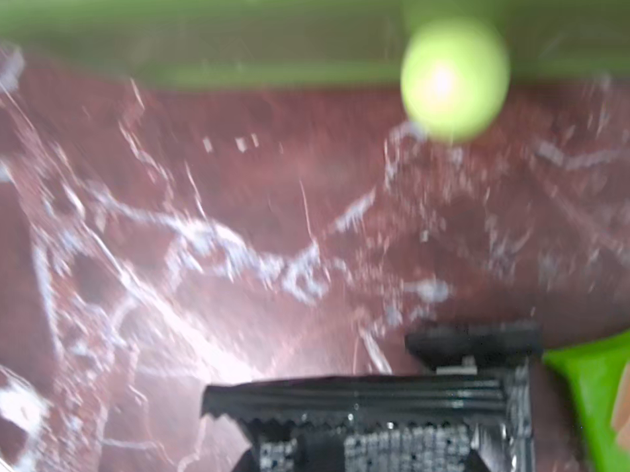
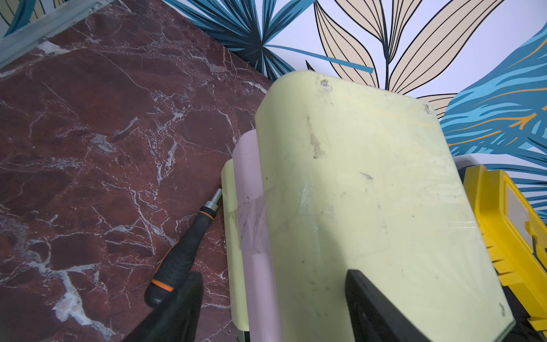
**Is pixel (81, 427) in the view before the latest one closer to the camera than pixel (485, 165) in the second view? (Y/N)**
Y

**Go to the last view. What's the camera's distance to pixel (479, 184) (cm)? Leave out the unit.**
38

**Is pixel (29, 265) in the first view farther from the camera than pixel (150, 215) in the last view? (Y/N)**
N

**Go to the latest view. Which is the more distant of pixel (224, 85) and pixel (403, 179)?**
pixel (224, 85)

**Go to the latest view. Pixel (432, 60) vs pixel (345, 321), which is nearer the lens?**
pixel (345, 321)

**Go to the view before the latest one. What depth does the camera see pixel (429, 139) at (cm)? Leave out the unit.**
19

